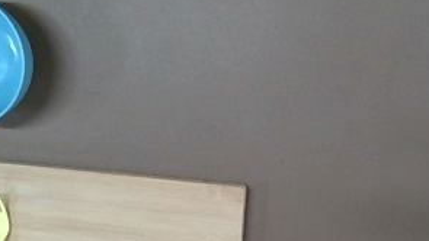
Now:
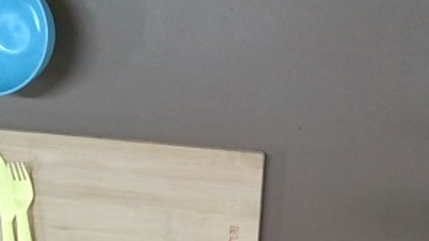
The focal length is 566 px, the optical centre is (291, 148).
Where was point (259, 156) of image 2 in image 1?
[241, 189]
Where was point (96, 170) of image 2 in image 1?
[74, 203]
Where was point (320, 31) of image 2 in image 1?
[303, 63]
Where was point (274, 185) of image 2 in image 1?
[256, 218]
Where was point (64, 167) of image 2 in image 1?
[41, 199]
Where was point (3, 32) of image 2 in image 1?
out of view
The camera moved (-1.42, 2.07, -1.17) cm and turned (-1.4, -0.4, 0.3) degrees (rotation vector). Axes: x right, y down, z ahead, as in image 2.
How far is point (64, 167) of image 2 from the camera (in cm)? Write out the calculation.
Match in image 1: (41, 199)
Lens distortion: small
With the camera's turn undone = (41, 199) rotated by (1.4, 0.4, -0.3) degrees = (46, 186)
Parallax in y = 186 - 167 = 19 px
Pixels from centre = 186 - 148 = 38 px
Depth = (focal length × move down - pixels from centre × move ahead) / parallax = (566 × 2.07 - 38 × (-1.17)) / 19 = (1171.62 - (-44.46)) / 19 = 1216.08 / 19 = 64.0 cm
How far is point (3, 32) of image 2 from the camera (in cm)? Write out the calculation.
Match in image 1: out of view, so can't triangulate
Depth by eye ≈ 60.6 cm
